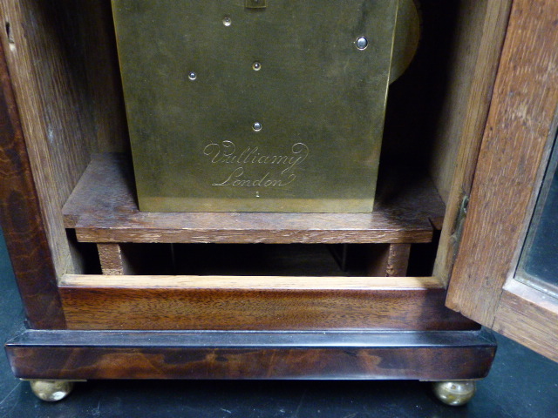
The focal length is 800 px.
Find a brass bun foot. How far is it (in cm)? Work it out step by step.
Pixel: (51, 389)
Opposite edges: (31, 389), (72, 388)
Size in the image = sqrt((72 - 31)^2 + (389 - 388)^2) = 41 px
Actual size ≈ 2.1 cm
Depth = focal length * actual size / size in the image = 800 * 2.1 / 41 = 41.0 cm
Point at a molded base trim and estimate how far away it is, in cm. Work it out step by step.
Pixel: (250, 353)
Opposite edges: (10, 357), (494, 350)
Size in the image = sqrt((494 - 10)^2 + (357 - 350)^2) = 484 px
Actual size ≈ 24.5 cm
Depth = focal length * actual size / size in the image = 800 * 24.5 / 484 = 40.5 cm
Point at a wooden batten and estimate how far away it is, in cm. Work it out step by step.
Pixel: (255, 303)
Opposite edges: (64, 303), (472, 324)
Size in the image = sqrt((472 - 64)^2 + (324 - 303)^2) = 409 px
Actual size ≈ 20.4 cm
Depth = focal length * actual size / size in the image = 800 * 20.4 / 409 = 39.9 cm
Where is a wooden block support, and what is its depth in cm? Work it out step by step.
Pixel: (389, 260)
Opposite edges: (367, 267), (410, 253)
Size in the image = sqrt((410 - 367)^2 + (267 - 253)^2) = 45 px
Actual size ≈ 2.4 cm
Depth = focal length * actual size / size in the image = 800 * 2.4 / 45 = 42.7 cm
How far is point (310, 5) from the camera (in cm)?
37.3
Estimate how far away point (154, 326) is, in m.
0.404
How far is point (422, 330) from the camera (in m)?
0.407
